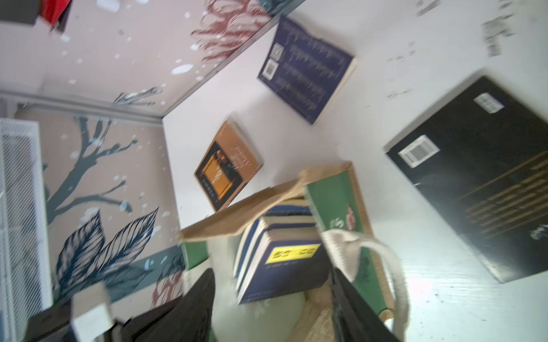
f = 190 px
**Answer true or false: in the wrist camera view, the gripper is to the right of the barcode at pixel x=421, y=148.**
False.

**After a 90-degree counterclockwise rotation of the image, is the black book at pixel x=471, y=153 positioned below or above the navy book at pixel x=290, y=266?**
Above.

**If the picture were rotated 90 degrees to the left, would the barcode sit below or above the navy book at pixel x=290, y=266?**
Above.

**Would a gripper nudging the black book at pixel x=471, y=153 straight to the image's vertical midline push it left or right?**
Left.

